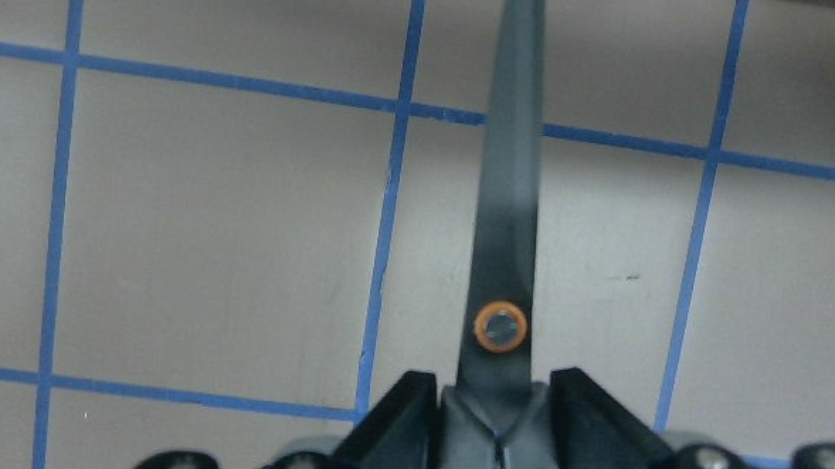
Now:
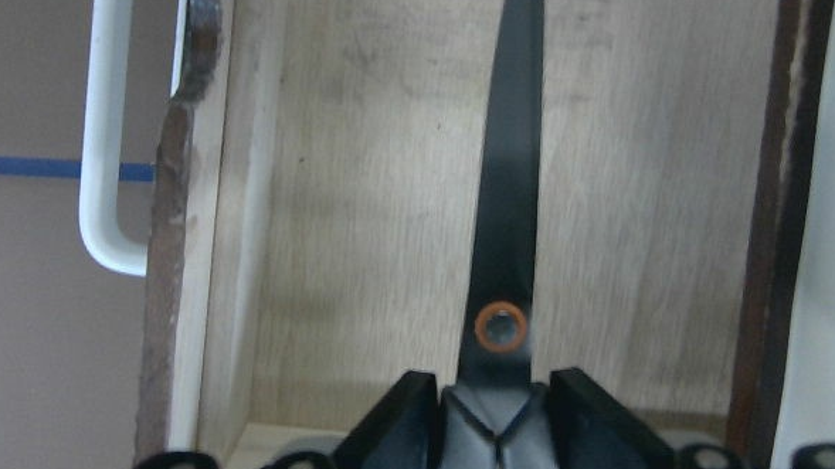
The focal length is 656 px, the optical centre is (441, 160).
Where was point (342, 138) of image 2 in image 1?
out of view
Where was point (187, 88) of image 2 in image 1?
out of view
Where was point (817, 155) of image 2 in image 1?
out of view
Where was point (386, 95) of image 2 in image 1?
out of view
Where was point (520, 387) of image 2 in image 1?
moved
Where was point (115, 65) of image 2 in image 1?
out of view
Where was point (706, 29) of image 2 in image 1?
out of view
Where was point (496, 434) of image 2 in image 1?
moved
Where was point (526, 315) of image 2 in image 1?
moved
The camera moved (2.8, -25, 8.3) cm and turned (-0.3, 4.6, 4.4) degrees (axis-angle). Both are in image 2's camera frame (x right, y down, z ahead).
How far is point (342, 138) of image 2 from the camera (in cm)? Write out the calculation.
Same point in image 1: out of view, so can't triangulate
Estimated depth ≈ 26.2 cm
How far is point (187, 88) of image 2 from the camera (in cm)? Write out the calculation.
Same point in image 1: out of view, so can't triangulate
Estimated depth ≈ 20.1 cm
